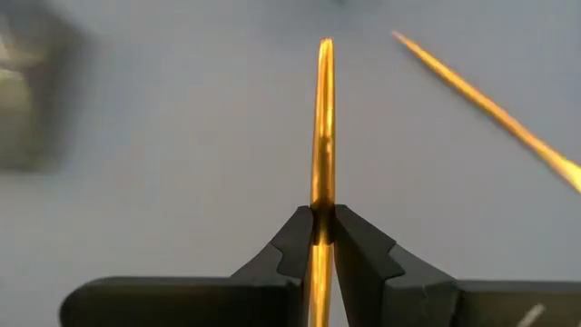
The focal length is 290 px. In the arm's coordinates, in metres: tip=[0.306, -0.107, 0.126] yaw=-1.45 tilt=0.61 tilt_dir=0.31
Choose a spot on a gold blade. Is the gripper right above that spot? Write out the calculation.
Gold blade: pixel (564, 166)
Going straight down, the gripper lands at: (327, 230)
Gap right in the picture ≈ 0.179 m
Gap up in the picture ≈ 0.046 m
Picture right, in the arm's axes = (cos(yaw), sin(yaw)) = (cos(-1.45), sin(-1.45)) = (0.121, -0.993)
Picture up, in the arm's axes = (-sin(yaw), cos(yaw)) = (0.993, 0.121)
Move = gap right * picture right + gap up * picture up = 0.179 * (0.121, -0.993) + 0.046 * (0.993, 0.121) = (0.067, -0.172) m
Target = tip + move = (0.306, -0.107) + (0.067, -0.172) = (0.373, -0.279) m
Distance to move = sqrt(0.067^2 + (-0.172)^2) = 0.185 m
Lined up (within 0.02 m)? 0.185 >= 0.02, so no
